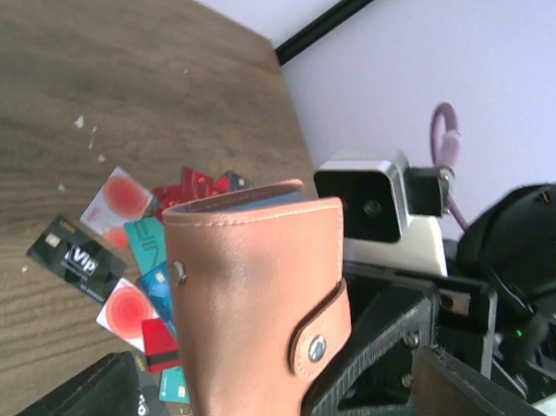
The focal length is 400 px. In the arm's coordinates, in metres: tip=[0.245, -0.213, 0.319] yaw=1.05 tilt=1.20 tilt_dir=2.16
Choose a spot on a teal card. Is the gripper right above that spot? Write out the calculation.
Teal card: pixel (145, 233)
Going straight down, the gripper lands at: (208, 387)
Error right in the picture ≈ 0.115 m (measured parallel to the ground, though from here the point appears left of the landing spot)
Error up in the picture ≈ 0.216 m
Picture right, in the arm's axes = (cos(yaw), sin(yaw)) = (cos(1.05), sin(1.05)) = (0.498, 0.867)
Picture up, in the arm's axes = (-sin(yaw), cos(yaw)) = (-0.867, 0.498)
Move = error right × picture right + error up × picture up = 0.115 × (0.498, 0.867) + 0.216 × (-0.867, 0.498) = (-0.130, 0.207) m
Goal = tip + move = (0.245, -0.213) + (-0.130, 0.207) = (0.115, -0.006) m
Length of the move = √((-0.130)² + 0.207²) = 0.244 m
Lined up (within 0.02 m)? 0.244 ≥ 0.02, so no
